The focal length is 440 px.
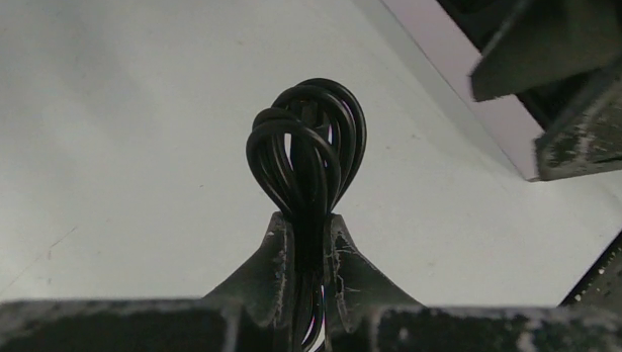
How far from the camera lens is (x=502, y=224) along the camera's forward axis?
0.37 meters

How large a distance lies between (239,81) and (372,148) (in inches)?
4.92

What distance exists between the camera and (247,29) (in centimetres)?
37.3

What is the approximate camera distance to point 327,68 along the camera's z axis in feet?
1.23

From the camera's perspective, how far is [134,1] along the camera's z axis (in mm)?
368

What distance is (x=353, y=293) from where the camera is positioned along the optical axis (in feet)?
0.26

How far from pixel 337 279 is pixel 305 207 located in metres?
0.04

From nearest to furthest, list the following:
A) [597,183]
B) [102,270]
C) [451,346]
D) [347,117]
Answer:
[451,346] < [347,117] < [102,270] < [597,183]

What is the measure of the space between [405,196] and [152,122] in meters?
0.21

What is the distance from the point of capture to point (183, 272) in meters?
0.33

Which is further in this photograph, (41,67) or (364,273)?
(41,67)

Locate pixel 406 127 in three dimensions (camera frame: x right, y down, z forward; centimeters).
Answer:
(8.2, -4.1, 37.2)

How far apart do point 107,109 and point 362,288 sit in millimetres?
325

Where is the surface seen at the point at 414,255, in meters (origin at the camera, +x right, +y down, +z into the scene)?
(0.084, 0.064, 0.353)

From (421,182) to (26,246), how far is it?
12.18 inches

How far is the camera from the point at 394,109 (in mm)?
374

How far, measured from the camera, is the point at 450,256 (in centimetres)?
35.6

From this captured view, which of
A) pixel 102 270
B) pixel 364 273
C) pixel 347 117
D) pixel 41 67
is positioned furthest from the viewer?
pixel 41 67

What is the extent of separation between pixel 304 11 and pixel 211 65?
0.313 feet

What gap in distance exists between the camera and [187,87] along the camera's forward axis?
0.36 metres

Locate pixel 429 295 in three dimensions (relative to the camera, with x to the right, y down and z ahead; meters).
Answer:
(0.095, 0.096, 0.349)

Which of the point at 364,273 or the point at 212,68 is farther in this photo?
the point at 212,68

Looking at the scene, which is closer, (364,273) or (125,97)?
(364,273)
